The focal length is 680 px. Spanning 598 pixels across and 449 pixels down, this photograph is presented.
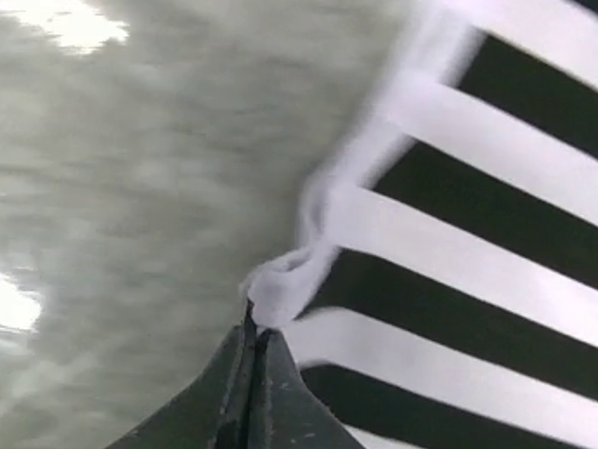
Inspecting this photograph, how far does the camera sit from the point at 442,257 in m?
0.222

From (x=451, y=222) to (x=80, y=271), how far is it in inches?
4.60

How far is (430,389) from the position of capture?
22.9 centimetres

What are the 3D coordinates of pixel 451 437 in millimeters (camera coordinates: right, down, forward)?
(53, 74, 233)

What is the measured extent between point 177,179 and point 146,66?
33 millimetres

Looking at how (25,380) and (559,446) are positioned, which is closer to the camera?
(25,380)

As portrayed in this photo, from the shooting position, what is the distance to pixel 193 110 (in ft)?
0.654

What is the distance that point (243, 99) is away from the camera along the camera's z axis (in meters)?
0.202

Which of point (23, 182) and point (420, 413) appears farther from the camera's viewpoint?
point (420, 413)

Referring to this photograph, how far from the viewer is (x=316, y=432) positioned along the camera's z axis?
8.7 cm

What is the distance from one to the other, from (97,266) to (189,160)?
4.2cm

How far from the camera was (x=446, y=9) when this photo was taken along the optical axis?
20.8cm

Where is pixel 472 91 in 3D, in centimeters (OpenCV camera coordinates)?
(5.3, -4.1, 21.3)

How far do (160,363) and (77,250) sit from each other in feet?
0.145

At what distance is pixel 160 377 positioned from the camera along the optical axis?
214 mm

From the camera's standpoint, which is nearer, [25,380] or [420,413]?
[25,380]

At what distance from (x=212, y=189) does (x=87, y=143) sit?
0.126 ft

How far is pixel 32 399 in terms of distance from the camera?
0.679 ft

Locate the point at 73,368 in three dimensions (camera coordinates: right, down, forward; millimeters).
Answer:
(-70, 45, 208)

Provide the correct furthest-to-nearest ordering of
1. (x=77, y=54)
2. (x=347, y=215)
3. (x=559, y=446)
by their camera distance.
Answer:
(x=559, y=446), (x=347, y=215), (x=77, y=54)

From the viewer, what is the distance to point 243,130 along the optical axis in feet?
0.668

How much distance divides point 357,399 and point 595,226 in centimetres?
10.0

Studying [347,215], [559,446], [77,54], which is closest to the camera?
[77,54]
